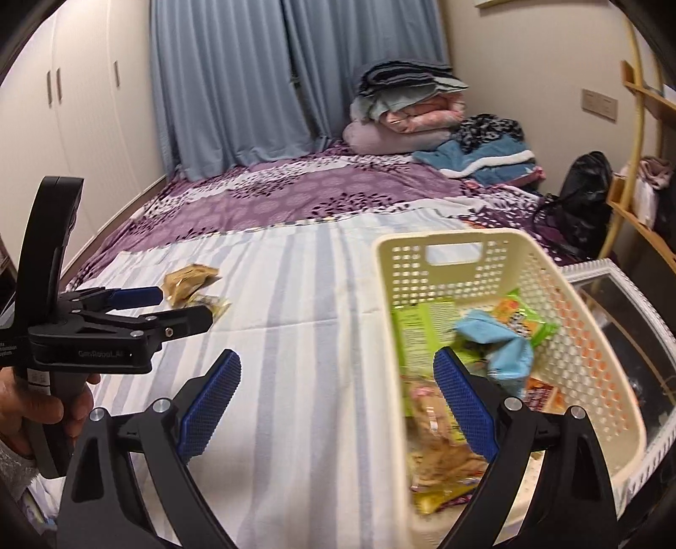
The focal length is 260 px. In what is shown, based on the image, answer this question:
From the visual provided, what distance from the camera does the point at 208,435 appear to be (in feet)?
0.237

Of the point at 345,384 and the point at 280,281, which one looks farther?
the point at 280,281

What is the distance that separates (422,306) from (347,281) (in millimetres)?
144

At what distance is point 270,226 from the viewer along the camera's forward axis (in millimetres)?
745

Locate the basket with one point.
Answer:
(477, 245)

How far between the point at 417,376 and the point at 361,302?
6.28 inches

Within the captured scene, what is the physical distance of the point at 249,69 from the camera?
41.44 inches

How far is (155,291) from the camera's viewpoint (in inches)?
8.23

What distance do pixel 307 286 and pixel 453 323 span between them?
0.224 meters

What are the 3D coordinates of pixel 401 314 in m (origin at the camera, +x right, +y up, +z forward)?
(0.066, -0.037, 0.261)

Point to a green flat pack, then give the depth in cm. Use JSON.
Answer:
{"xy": [422, 333], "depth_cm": 23.2}

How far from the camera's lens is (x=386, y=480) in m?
0.169

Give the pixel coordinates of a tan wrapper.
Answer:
(439, 447)

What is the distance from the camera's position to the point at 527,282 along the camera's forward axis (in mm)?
245

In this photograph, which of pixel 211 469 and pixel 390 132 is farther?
pixel 390 132

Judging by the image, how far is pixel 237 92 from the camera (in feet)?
3.743

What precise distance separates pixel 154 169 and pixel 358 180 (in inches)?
48.34

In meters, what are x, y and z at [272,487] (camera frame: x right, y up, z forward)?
(-0.057, -0.184, 0.170)

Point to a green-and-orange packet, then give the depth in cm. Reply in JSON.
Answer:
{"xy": [524, 318], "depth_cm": 21.0}

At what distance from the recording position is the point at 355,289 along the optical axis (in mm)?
363

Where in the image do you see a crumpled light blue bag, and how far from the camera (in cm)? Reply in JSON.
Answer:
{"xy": [502, 346], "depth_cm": 17.2}

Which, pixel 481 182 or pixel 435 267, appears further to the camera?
pixel 481 182
